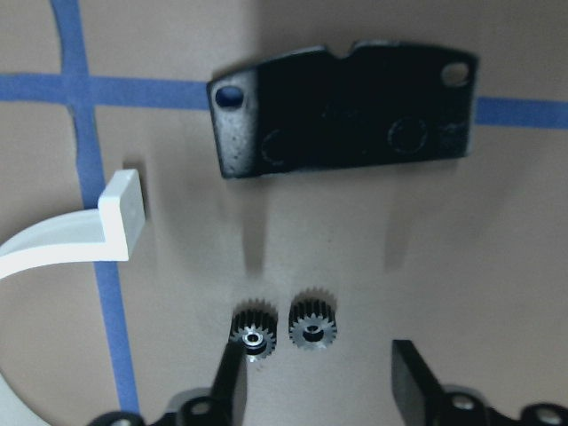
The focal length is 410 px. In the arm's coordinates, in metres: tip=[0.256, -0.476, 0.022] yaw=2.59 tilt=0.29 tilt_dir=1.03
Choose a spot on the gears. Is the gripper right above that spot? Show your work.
Gears: at (312, 323)
Where the gripper would land: (314, 324)
Gap right in the image ≈ -0.001 m
Gap up in the image ≈ 0.001 m
Image right, in the arm's axes = (cos(yaw), sin(yaw)) = (cos(2.59), sin(2.59)) = (-0.852, 0.524)
Image up, in the arm's axes = (-sin(yaw), cos(yaw)) = (-0.524, -0.852)
Move = gap right × image right + gap up × image up = -0.001 × (-0.852, 0.524) + 0.001 × (-0.524, -0.852) = (0.000, -0.001) m
Target = tip + move = (0.256, -0.476) + (0.000, -0.001) = (0.256, -0.477) m
Length of the move = √(0.000² + (-0.001)²) = 0.001 m
Lined up (within 0.02 m)? 0.001 < 0.02, so yes
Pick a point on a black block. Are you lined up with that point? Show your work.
Black block: at (345, 111)
Where the gripper would land: (314, 324)
Gap right in the image ≈ 0.010 m
Gap up in the image ≈ 0.093 m
Image right, in the arm's axes = (cos(yaw), sin(yaw)) = (cos(2.59), sin(2.59)) = (-0.852, 0.524)
Image up, in the arm's axes = (-sin(yaw), cos(yaw)) = (-0.524, -0.852)
Move = gap right × image right + gap up × image up = 0.010 × (-0.852, 0.524) + 0.093 × (-0.524, -0.852) = (-0.057, -0.074) m
Target = tip + move = (0.256, -0.476) + (-0.057, -0.074) = (0.199, -0.550) m
Length of the move = √((-0.057)² + (-0.074)²) = 0.093 m
Lined up (within 0.02 m)? 0.093 ≥ 0.02, so no
